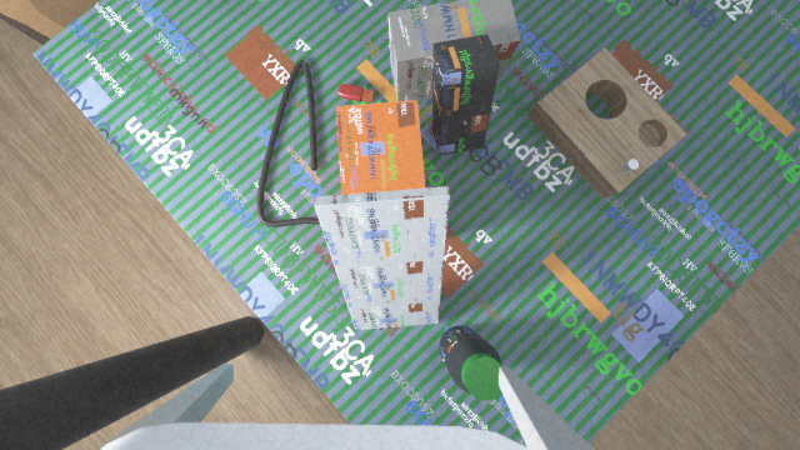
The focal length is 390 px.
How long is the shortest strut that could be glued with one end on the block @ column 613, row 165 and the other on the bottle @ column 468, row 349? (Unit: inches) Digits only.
8
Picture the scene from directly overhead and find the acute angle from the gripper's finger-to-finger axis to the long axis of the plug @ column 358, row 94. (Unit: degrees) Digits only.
12
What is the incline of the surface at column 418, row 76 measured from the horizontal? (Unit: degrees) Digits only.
90
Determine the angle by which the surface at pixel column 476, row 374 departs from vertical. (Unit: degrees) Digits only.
90
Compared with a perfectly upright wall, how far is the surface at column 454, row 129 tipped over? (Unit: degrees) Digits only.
22
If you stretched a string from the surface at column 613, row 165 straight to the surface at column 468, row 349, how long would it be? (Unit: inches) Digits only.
9
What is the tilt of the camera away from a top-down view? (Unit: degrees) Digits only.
7
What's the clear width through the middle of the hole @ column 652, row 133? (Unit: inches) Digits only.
1
